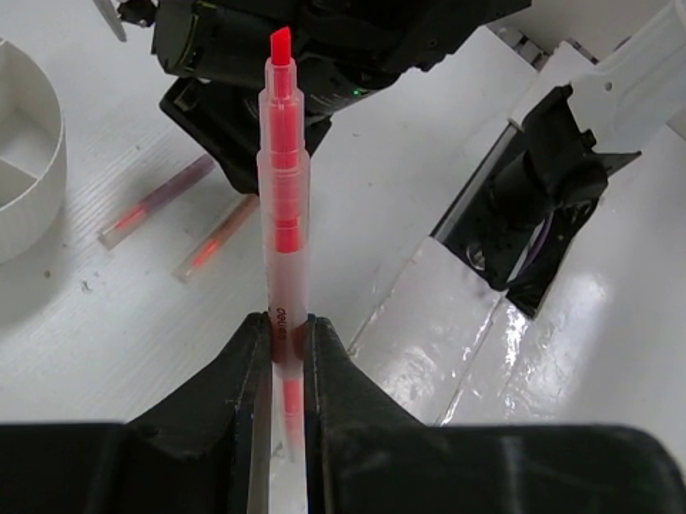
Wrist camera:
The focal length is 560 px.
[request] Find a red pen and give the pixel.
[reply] (281, 187)
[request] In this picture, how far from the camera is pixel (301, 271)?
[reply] 12.5 cm
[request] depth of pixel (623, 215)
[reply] 64.4 cm
